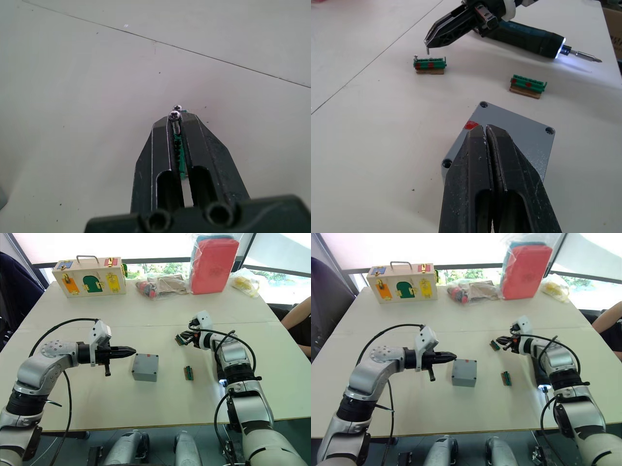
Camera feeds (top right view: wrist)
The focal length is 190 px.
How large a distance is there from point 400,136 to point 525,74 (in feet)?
0.69

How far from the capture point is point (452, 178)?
64 millimetres

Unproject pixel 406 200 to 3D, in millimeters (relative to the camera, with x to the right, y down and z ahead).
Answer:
(-57, 79, 177)

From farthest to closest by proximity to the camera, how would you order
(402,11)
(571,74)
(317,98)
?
(402,11) → (571,74) → (317,98)

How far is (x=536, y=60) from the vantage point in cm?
33.1

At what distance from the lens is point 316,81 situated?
0.901ft

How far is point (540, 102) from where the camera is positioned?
0.27m

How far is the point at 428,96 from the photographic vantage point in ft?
0.86

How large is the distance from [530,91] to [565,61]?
0.395 feet

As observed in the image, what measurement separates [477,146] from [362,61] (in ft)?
1.01

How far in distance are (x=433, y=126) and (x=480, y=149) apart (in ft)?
0.55

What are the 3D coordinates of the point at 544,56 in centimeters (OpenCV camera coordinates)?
(13.9, -10.8, 34.0)

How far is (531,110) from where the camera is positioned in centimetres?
25.8

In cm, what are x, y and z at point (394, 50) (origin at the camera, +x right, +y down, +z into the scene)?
(-12.4, -11.4, 32.9)

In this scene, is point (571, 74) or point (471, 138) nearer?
point (471, 138)

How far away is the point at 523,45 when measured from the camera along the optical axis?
0.34m

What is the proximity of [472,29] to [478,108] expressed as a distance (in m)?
0.14

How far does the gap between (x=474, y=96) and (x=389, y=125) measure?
0.12 meters

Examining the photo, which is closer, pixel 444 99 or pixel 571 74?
pixel 444 99

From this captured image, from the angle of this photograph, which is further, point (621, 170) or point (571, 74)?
point (571, 74)

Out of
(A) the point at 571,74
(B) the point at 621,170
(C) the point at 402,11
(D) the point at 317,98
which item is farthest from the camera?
(C) the point at 402,11

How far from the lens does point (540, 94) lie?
27.3cm

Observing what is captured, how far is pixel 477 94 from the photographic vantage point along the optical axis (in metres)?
0.27
